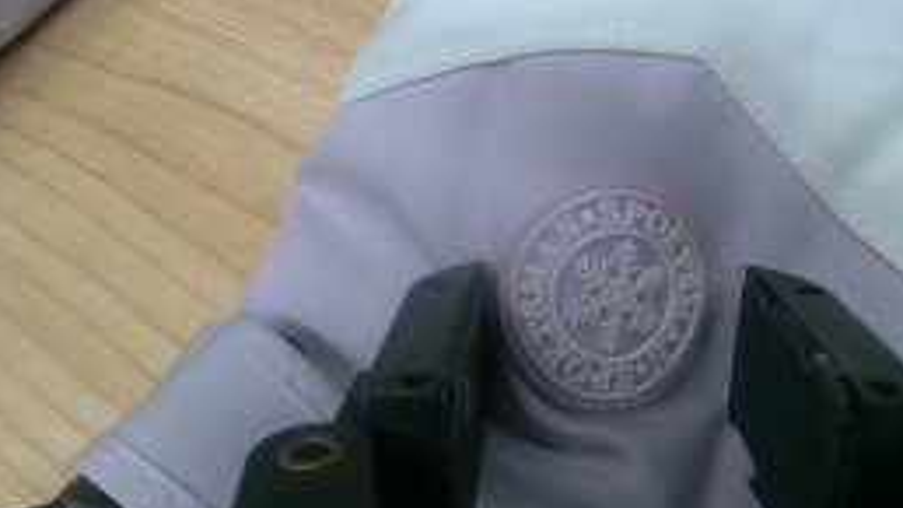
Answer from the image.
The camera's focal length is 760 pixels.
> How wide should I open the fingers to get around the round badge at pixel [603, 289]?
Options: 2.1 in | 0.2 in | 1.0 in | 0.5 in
1.0 in
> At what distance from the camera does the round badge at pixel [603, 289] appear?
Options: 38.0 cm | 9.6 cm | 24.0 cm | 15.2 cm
9.6 cm
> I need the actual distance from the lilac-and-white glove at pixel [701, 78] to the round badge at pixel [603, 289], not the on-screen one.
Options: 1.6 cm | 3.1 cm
3.1 cm
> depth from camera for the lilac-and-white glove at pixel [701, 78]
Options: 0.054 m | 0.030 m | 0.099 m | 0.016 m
0.099 m
